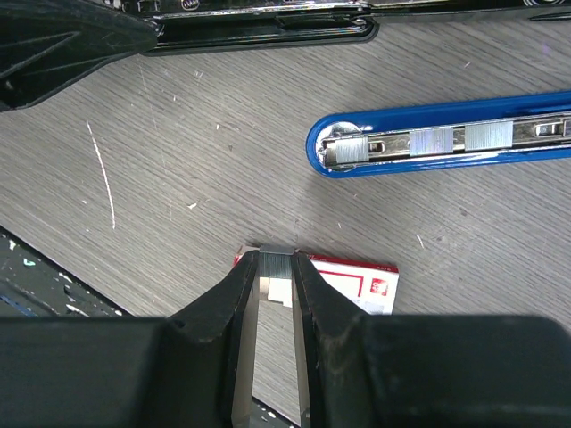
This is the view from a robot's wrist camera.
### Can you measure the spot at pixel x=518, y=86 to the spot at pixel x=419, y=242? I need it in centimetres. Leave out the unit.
9.6

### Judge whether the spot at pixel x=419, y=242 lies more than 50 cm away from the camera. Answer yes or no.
No

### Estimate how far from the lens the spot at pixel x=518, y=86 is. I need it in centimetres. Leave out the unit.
17.6

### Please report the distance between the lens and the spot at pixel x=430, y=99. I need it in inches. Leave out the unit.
7.4

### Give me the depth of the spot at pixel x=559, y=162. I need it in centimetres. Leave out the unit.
18.0

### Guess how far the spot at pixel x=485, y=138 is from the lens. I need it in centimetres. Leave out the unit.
16.1

